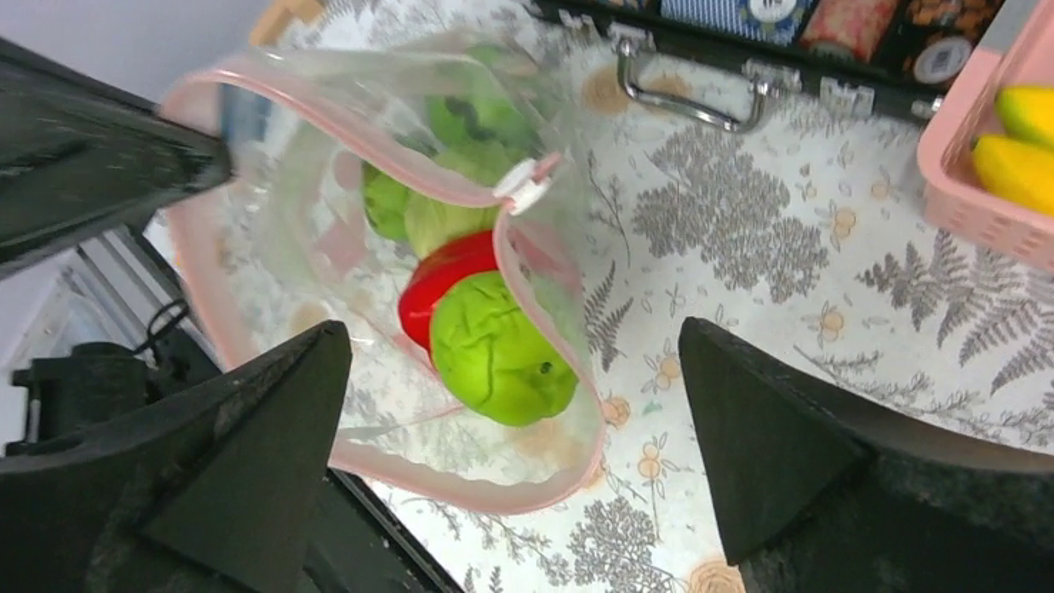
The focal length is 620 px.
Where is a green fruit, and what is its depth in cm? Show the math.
Pixel: (508, 375)
Opposite edges: (445, 294), (539, 419)
Apparent size = √((539 − 445)² + (419 − 294)²) = 156 px
Physical size ≈ 6.6 cm
Distance = focal length × physical size / apparent size = 620 × 6.6 / 156 = 26.2 cm
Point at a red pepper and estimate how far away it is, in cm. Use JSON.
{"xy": [462, 258], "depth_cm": 30.1}
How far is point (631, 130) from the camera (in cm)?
42.4
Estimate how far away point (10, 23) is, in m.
0.54
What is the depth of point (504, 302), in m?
0.26
